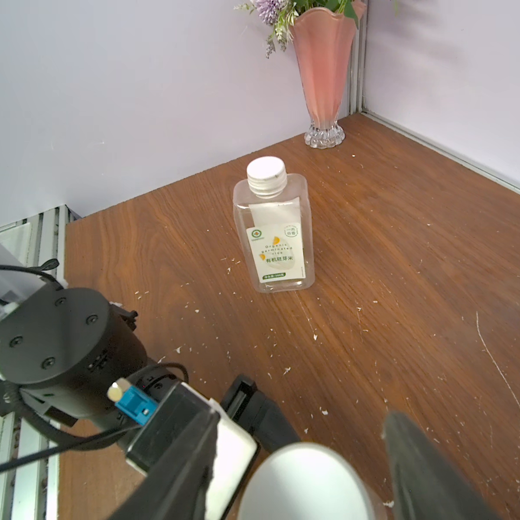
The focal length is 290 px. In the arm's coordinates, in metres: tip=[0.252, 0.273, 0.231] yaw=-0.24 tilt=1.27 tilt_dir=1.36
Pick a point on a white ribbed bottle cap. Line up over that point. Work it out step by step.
White ribbed bottle cap: at (266, 168)
Spot straight below the gripper: (290, 429)
Gap right in the picture ≈ -0.029 m
Gap up in the picture ≈ 0.246 m
Picture right, in the arm's axes = (cos(yaw), sin(yaw)) = (cos(-0.24), sin(-0.24)) = (0.971, -0.238)
Picture up, in the arm's axes = (-sin(yaw), cos(yaw)) = (0.238, 0.971)
Move = gap right × picture right + gap up × picture up = -0.029 × (0.971, -0.238) + 0.246 × (0.238, 0.971) = (0.030, 0.246) m
Goal = tip + move = (0.252, 0.273) + (0.030, 0.246) = (0.282, 0.519) m
Distance to move = √(0.030² + 0.246²) = 0.248 m
Lined up already (within 0.02 m)? 0.248 ≥ 0.02, so no
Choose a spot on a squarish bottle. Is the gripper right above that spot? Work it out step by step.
Squarish bottle: at (272, 212)
Spot straight below the gripper: (290, 429)
Gap right in the picture ≈ -0.026 m
Gap up in the picture ≈ 0.220 m
Picture right, in the arm's axes = (cos(yaw), sin(yaw)) = (cos(-0.24), sin(-0.24)) = (0.971, -0.238)
Picture up, in the arm's axes = (-sin(yaw), cos(yaw)) = (0.238, 0.971)
Move = gap right × picture right + gap up × picture up = -0.026 × (0.971, -0.238) + 0.220 × (0.238, 0.971) = (0.027, 0.220) m
Goal = tip + move = (0.252, 0.273) + (0.027, 0.220) = (0.279, 0.493) m
Distance to move = √(0.027² + 0.220²) = 0.222 m
Lined up (within 0.02 m)? 0.222 ≥ 0.02, so no
